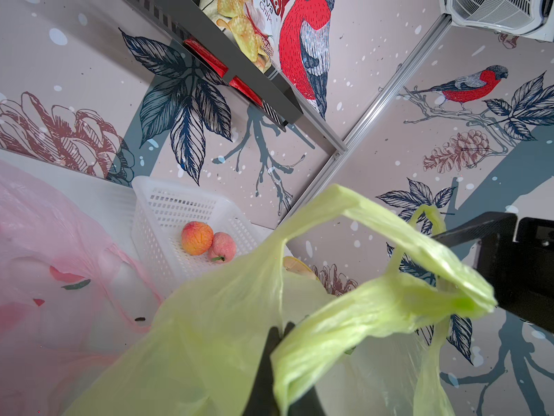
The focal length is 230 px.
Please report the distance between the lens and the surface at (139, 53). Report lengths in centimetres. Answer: 47.4 centimetres
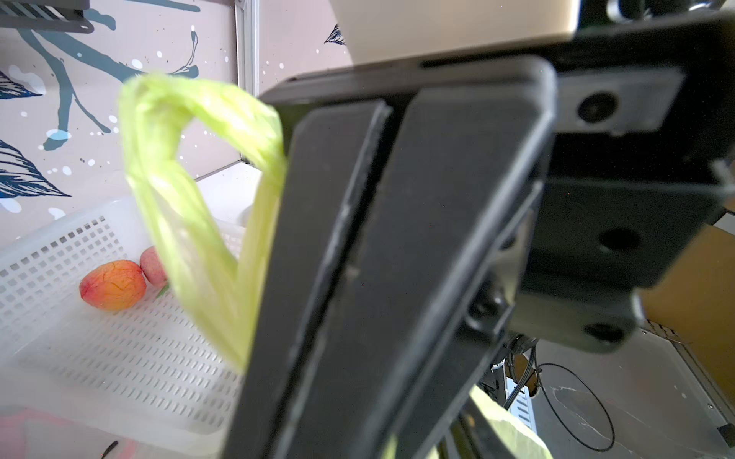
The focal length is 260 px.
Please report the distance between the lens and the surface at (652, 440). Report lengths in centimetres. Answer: 43.9 centimetres
